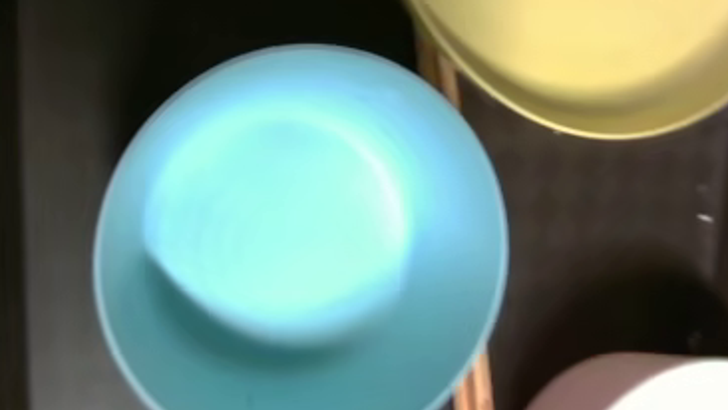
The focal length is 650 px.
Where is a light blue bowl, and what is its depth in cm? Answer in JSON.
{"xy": [301, 233], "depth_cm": 22.3}
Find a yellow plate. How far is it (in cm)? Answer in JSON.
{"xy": [615, 14], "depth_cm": 23.7}
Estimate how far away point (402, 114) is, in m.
0.202
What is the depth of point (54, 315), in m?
0.214
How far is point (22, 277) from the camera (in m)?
0.210
